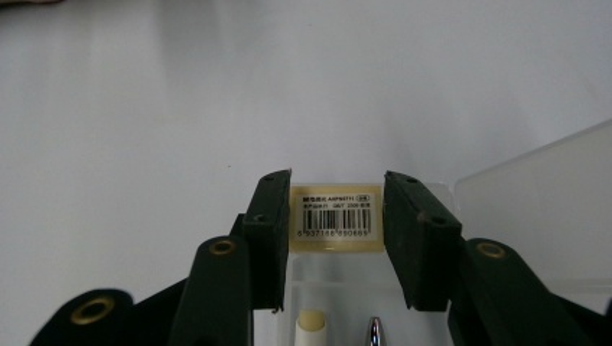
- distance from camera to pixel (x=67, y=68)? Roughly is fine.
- 0.20 meters
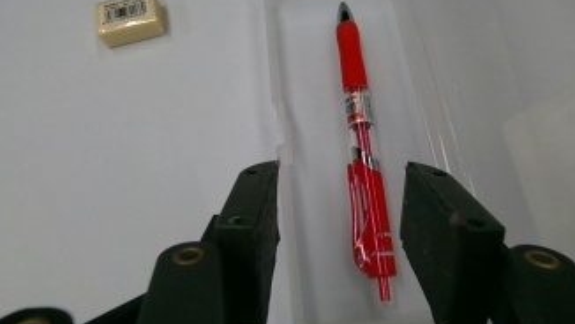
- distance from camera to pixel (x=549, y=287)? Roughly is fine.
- 0.06 meters
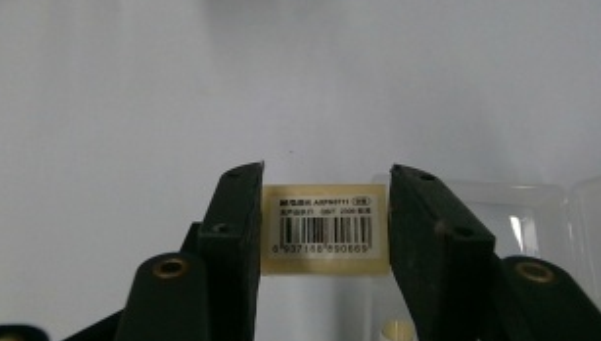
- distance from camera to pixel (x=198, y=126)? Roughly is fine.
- 0.20 meters
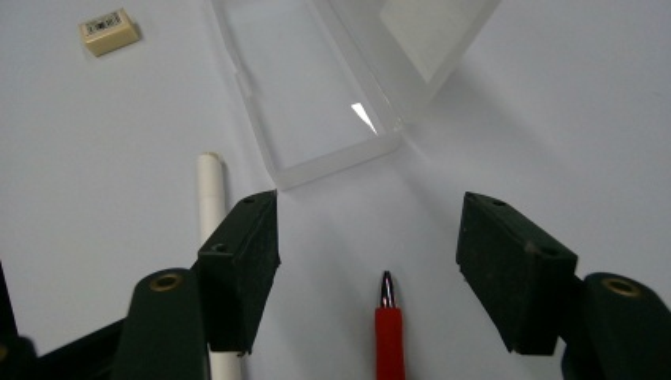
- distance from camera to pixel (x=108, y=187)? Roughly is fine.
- 0.19 meters
